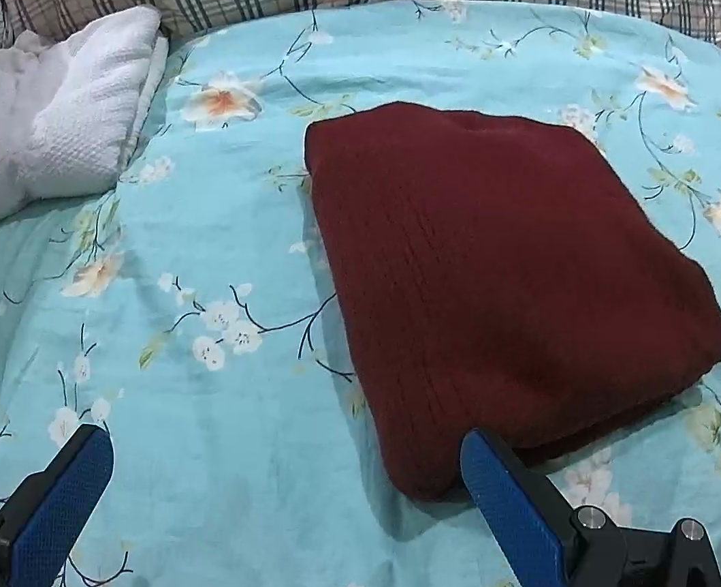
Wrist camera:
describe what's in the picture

A folded dark red knit item lies on a light blue floral sheet, with a folded white textured cloth at the top left and two blue-padded gripper fingers at the bottom.

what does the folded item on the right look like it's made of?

soft knitted fabric

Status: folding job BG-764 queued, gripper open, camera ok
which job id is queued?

BG-764

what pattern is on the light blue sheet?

flowers on thin branches

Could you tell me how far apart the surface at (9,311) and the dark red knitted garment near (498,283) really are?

approx 391 mm

